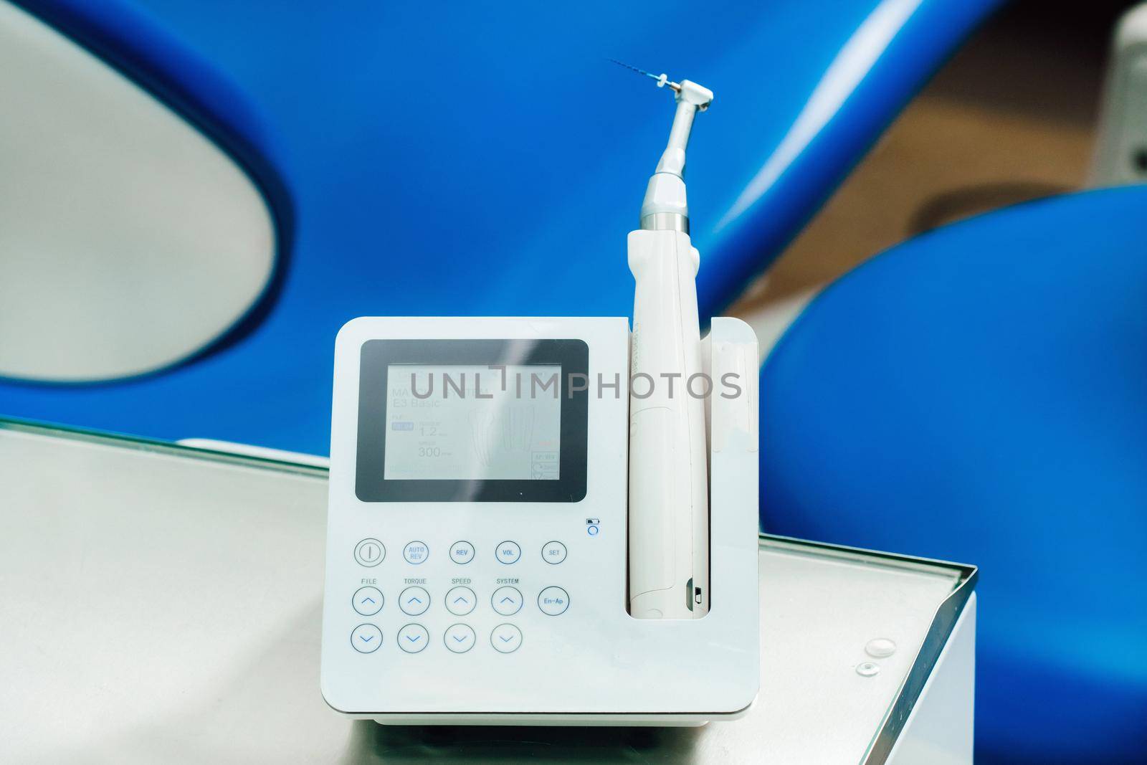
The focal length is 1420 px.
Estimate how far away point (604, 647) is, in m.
0.494
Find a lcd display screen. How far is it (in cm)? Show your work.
Location: (472, 420)
Endpoints: (359, 424), (586, 415)
Size in the image = √((586 - 359)² + (424 - 415)²) = 227 px
Physical size ≈ 8.3 cm
Distance = focal length · physical size / size in the image = 1420 · 8.3 / 227 = 51.9 cm
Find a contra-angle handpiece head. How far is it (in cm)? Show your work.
Location: (672, 157)
Endpoints: (663, 229), (682, 82)
Size in the image = √((682 - 663)² + (229 - 82)²) = 148 px
Physical size ≈ 5.5 cm
Distance = focal length · physical size / size in the image = 1420 · 5.5 / 148 = 52.8 cm
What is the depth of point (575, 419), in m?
0.513
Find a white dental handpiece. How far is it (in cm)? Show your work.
Location: (670, 396)
Endpoints: (665, 79), (670, 616)
Size in the image = √((670 - 665)² + (616 - 79)²) = 537 px
Physical size ≈ 19.0 cm
Distance = focal length · physical size / size in the image = 1420 · 19.0 / 537 = 50.2 cm
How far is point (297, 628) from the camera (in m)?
0.597
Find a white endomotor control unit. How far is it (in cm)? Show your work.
Location: (546, 507)
Endpoints: (418, 723), (702, 89)
Size in the image = √((702 - 418)² + (723 - 89)²) = 695 px
Physical size ≈ 24.7 cm
Distance = focal length · physical size / size in the image = 1420 · 24.7 / 695 = 50.5 cm
